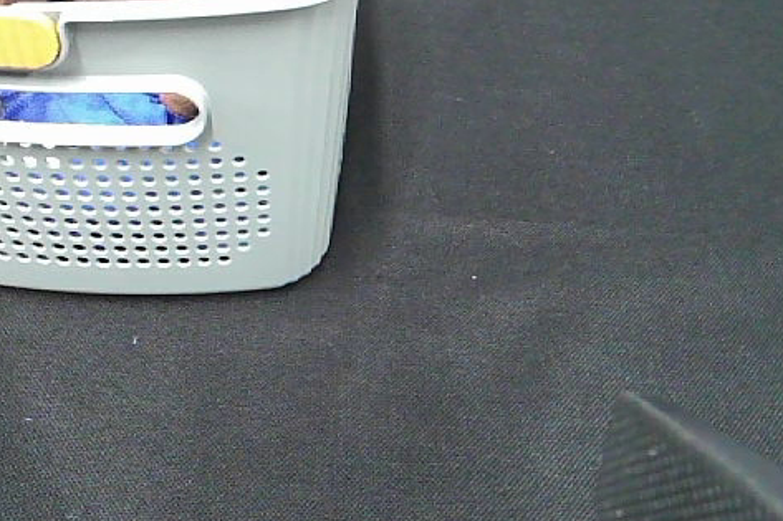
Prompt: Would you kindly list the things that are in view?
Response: A plastic basket with blue and brownish contents, something yellow at its rim, a dark fabric surface and a dark ridged gripper finger are in view.

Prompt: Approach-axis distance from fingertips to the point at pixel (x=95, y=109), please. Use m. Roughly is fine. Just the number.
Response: 0.27

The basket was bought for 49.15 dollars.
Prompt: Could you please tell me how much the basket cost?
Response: 49.15 dollars

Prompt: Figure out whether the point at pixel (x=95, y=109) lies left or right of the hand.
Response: left

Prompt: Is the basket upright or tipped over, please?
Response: It is upright.

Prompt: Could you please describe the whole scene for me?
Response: A pale grey plastic basket with rows of small holes and a white-edged handle slot sits at the upper left on a dark, woven fabric surface. Something bright blue shows through the slot, and there is a yellow patch near the rim. A dark, ridged gripper finger pokes in at the lower right, and the rest of the surface is mostly bare.

